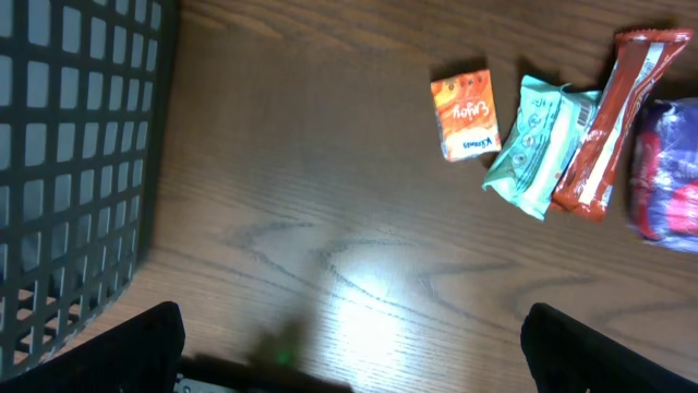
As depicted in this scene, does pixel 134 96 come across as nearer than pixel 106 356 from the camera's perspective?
No

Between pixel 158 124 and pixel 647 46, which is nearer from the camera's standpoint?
pixel 647 46

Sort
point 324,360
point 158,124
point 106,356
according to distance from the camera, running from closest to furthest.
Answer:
1. point 106,356
2. point 158,124
3. point 324,360

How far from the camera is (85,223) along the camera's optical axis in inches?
10.85

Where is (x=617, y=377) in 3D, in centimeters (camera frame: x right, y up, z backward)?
(4.8, -3.2, -6.3)

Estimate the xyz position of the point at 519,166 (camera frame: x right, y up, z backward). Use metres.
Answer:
(0.154, 0.028, -0.323)

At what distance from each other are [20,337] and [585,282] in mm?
483

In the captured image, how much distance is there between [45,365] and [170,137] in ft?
1.19

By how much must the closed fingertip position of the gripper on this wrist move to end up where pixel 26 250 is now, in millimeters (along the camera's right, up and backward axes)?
(-204, 0, -126)

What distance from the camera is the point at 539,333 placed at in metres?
0.09

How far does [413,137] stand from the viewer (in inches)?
14.11

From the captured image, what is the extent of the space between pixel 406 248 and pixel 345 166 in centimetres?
10.9

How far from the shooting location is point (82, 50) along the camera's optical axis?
22.9cm

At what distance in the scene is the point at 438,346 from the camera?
39.8 centimetres

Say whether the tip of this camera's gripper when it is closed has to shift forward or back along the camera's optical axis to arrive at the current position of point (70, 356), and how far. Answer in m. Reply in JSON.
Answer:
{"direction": "back", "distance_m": 0.031}

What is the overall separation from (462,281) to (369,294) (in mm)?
103

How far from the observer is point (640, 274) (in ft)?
1.19

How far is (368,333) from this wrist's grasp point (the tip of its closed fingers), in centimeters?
33.2

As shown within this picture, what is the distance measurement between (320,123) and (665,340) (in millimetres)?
431

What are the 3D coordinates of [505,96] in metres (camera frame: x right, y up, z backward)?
(0.150, 0.097, -0.343)

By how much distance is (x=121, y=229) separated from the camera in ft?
1.10

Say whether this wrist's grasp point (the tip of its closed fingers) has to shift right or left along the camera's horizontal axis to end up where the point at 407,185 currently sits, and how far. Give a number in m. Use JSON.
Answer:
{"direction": "right", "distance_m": 0.059}

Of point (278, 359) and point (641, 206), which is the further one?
point (278, 359)

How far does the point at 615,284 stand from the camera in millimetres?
367

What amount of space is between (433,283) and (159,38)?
36.5cm

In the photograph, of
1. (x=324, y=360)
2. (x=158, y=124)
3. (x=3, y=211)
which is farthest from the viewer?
(x=324, y=360)

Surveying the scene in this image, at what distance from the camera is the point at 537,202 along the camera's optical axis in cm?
33.8
